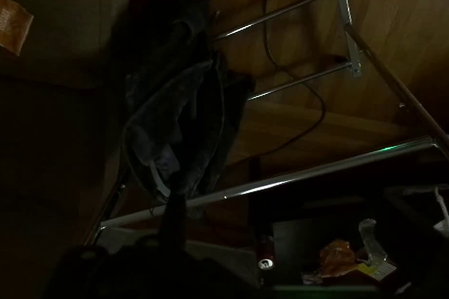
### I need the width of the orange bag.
Roughly 0.12 m

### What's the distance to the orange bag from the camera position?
Roughly 1.24 m

